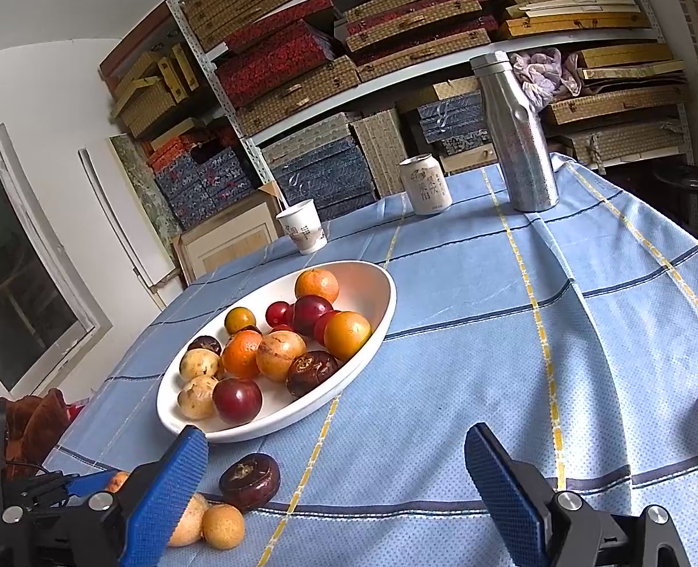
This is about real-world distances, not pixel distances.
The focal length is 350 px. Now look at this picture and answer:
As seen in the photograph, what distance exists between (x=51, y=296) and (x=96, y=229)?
0.375 m

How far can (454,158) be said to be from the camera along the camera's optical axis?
4.178 ft

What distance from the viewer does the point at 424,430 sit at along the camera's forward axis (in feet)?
0.656

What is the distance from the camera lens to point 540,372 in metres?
0.197

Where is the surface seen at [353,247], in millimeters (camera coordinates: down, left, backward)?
(-56, -8, -554)

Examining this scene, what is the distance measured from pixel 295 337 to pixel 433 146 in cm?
127.2

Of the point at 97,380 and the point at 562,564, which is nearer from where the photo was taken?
the point at 562,564

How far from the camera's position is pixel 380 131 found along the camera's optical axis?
134.2cm

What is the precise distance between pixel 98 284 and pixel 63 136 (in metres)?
0.797

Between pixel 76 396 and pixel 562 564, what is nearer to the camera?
pixel 562 564

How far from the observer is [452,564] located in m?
0.117

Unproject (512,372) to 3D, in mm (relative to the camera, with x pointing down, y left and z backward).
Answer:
(55, -108, -209)

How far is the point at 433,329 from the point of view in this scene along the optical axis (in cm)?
28.8

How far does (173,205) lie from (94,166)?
0.510 m

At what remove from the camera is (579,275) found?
0.263 meters

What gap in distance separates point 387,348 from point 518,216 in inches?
10.48

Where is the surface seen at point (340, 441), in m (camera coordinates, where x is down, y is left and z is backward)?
(0.106, 0.006, -0.221)

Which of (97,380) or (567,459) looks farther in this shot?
(97,380)

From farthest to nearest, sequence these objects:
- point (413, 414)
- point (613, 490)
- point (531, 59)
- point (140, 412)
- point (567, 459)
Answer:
point (531, 59) → point (140, 412) → point (413, 414) → point (567, 459) → point (613, 490)

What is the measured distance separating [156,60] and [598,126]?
6.394 feet

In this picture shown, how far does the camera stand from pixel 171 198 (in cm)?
170.2

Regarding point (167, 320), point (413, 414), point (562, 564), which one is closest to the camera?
point (562, 564)

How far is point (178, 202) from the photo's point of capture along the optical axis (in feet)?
5.594
